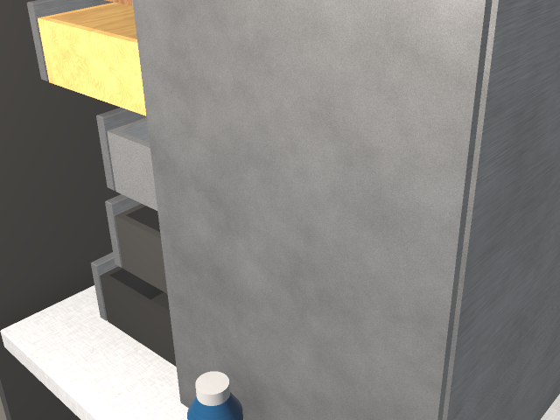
- depth of the point at <400, 303>: 47.6 cm.
- the point at <423, 181> or the point at <269, 414> farther away: The point at <269, 414>.
- estimated 3D distance, the point at <423, 181> to the point at <225, 291>: 25.0 cm.
- the point at <297, 403> depth: 60.4 cm.
- the point at <225, 291> depth from viewpoint: 61.5 cm.
- distance from camera to the point at <171, 360>: 78.2 cm.
- est. distance the point at <171, 360> to the point at <297, 403>: 22.4 cm.
